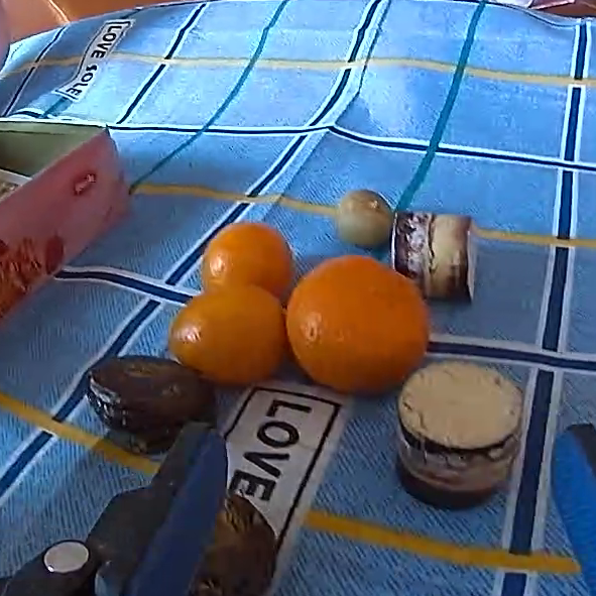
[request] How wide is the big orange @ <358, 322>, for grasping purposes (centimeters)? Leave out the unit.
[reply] 4.4
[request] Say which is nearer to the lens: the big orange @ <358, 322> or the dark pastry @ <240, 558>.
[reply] dark pastry
